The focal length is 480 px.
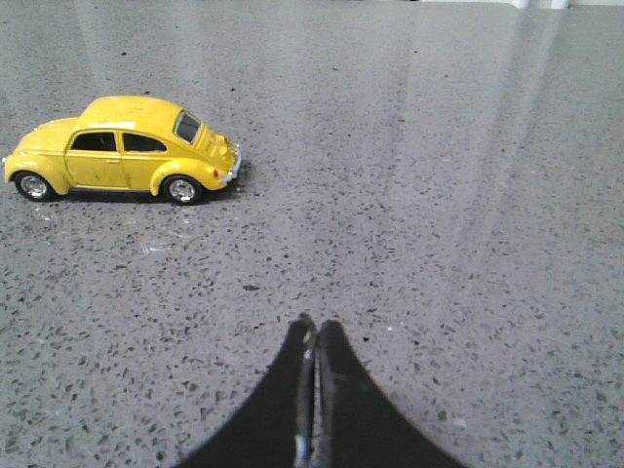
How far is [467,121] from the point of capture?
318 millimetres

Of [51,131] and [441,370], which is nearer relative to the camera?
[441,370]

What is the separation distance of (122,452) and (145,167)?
12.6 cm

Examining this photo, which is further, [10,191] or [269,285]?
[10,191]

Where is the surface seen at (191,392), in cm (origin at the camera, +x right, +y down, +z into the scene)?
(-3.9, 5.3, 15.0)

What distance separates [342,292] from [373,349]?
0.093 ft

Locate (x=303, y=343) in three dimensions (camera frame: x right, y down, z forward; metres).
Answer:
(-0.002, 0.025, 0.098)

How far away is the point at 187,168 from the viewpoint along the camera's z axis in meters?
0.220

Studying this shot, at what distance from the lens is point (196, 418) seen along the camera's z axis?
0.470 feet

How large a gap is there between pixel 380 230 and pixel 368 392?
14.2 cm

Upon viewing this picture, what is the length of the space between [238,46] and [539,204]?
0.297m

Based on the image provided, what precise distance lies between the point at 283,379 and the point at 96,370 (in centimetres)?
9.7

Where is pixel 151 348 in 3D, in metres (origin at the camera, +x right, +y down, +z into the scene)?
(-0.056, 0.042, 0.163)

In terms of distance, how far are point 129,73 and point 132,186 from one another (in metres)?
0.177

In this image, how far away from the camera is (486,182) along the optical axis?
0.839 ft

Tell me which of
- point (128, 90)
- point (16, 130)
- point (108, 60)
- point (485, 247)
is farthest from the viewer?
point (108, 60)

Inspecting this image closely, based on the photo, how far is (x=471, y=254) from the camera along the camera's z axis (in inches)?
8.16

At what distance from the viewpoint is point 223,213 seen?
22.6 centimetres

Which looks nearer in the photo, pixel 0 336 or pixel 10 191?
pixel 0 336

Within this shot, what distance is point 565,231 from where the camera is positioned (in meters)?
0.223

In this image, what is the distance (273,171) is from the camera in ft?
0.849

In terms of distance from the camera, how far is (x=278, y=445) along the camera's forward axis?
6.6cm

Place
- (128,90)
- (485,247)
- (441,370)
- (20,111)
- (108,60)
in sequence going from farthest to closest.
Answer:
(108,60) → (128,90) → (20,111) → (485,247) → (441,370)
